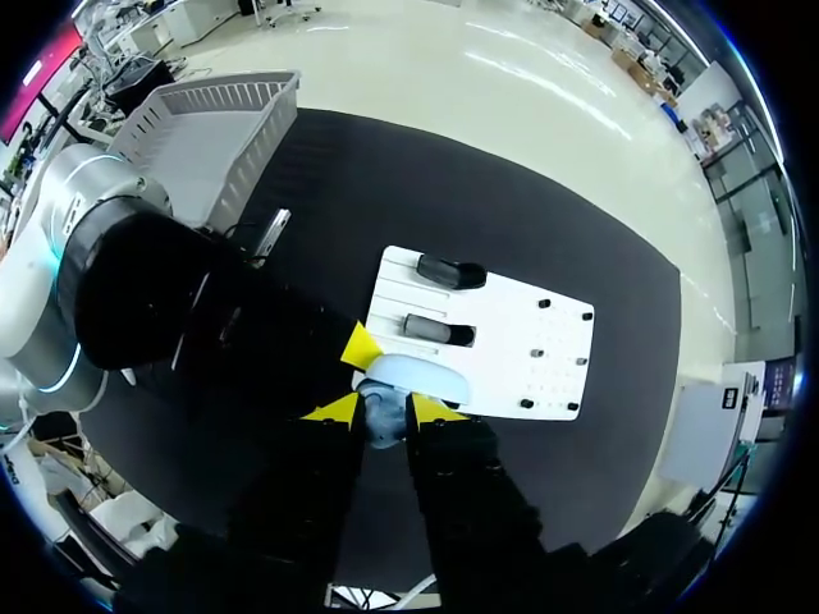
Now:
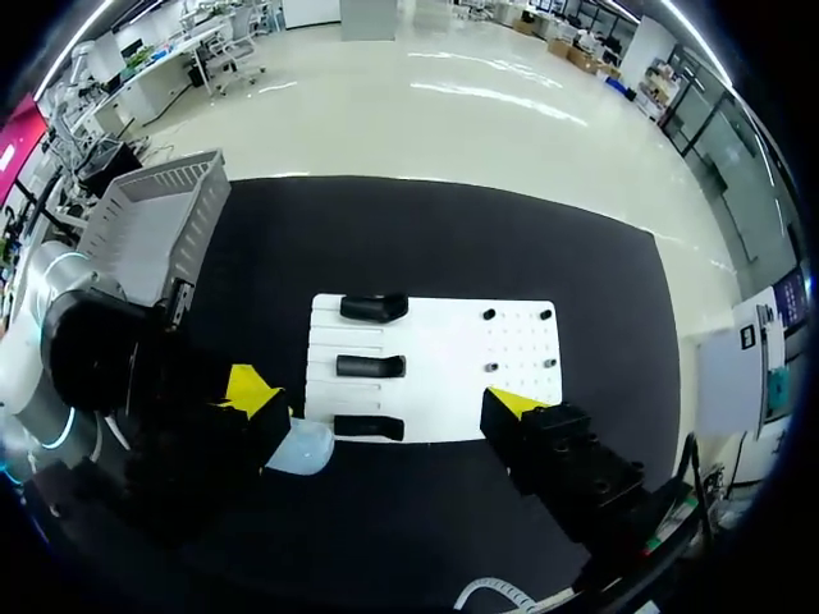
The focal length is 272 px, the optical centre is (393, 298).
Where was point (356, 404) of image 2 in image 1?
hidden
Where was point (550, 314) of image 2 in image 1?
[591, 317]
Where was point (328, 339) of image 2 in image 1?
[394, 294]
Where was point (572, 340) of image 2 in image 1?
[600, 346]
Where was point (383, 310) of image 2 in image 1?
[457, 277]
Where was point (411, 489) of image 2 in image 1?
hidden
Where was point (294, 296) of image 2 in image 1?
[359, 241]
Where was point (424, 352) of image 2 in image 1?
[487, 326]
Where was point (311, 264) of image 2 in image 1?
[384, 212]
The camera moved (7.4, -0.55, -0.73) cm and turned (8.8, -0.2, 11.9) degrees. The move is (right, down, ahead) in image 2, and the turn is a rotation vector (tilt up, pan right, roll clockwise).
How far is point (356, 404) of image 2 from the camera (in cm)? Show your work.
Match in image 1: hidden, so can't triangulate
Depth ≈ 25.9 cm
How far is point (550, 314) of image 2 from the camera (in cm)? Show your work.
Match in image 1: (591, 317)
Lens distortion: too large to triangulate
Depth ≈ 29.4 cm
